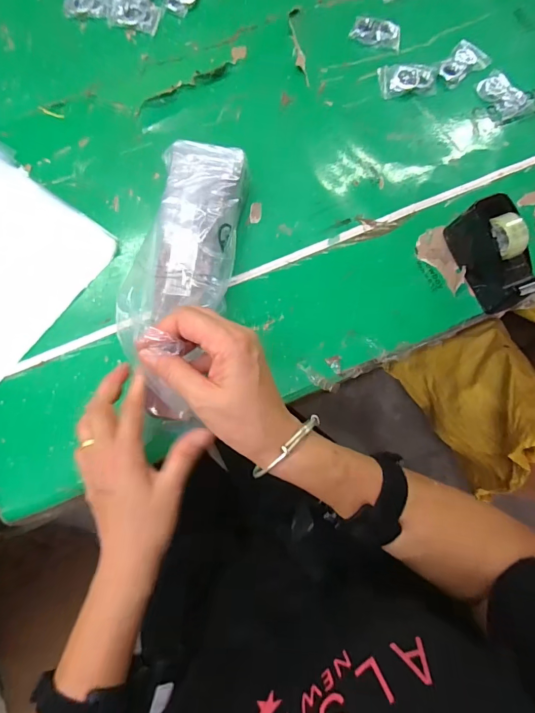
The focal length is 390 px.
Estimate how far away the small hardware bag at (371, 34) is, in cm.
52.5
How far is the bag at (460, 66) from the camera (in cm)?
51.3
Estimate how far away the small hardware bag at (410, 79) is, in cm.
50.8
